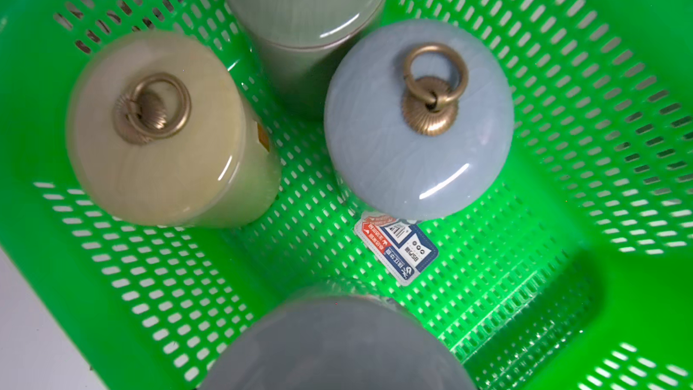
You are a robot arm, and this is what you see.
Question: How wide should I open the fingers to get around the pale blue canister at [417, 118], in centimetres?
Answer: Close to 7.8 centimetres.

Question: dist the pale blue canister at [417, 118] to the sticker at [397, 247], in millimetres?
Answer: It comes to 108 millimetres.

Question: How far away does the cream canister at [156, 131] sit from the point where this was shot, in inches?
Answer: 4.5 inches.

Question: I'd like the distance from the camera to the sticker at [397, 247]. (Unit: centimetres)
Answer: 20.5 centimetres.

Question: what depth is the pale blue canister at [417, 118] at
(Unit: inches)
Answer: That's 4.3 inches.

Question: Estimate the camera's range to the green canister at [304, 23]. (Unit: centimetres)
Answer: Roughly 12.3 centimetres from the viewpoint.

